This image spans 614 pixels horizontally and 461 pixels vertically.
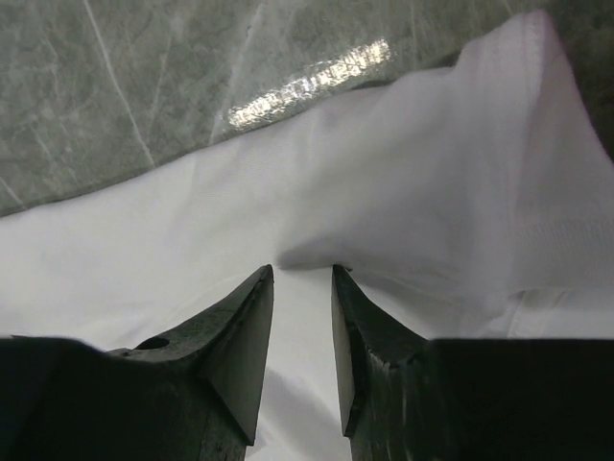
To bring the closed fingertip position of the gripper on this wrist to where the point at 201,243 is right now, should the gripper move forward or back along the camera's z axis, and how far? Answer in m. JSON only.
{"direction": "forward", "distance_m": 0.027}

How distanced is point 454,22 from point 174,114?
0.359 ft

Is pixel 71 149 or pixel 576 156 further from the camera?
pixel 71 149

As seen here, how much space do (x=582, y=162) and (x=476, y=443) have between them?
0.311 feet

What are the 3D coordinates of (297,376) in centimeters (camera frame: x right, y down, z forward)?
(-0.9, 8.0, 20.4)

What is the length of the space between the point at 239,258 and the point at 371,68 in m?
0.099

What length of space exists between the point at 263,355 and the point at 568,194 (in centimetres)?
10.6

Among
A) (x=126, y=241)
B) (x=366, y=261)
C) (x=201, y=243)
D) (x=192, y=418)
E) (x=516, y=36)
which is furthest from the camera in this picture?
(x=126, y=241)

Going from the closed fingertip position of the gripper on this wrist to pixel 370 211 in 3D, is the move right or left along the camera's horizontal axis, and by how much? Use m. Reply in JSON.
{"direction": "right", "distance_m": 0.025}

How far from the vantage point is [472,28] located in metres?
0.098

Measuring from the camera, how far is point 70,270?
0.251 metres

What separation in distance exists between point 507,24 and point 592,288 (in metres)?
0.081

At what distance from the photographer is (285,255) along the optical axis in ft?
0.520

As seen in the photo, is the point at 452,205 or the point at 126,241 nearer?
the point at 452,205

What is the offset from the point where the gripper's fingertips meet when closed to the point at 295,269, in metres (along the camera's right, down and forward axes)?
(-0.003, -0.001, 0.012)

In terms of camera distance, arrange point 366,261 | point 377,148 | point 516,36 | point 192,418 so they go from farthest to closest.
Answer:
point 366,261, point 377,148, point 516,36, point 192,418

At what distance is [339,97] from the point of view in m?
0.115

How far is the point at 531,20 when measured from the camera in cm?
8.4

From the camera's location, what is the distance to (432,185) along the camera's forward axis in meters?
0.117

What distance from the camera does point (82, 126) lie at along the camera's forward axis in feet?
0.590

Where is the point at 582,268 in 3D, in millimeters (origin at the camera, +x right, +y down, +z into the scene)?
(79, 12, 110)

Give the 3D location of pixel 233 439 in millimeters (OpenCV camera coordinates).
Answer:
(-19, 49, 86)

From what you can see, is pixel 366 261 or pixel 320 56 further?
pixel 366 261

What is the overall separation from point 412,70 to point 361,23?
0.020m

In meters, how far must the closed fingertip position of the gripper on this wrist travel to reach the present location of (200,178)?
0.058

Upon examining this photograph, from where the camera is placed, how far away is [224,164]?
5.79 inches

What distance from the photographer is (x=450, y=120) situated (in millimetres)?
102
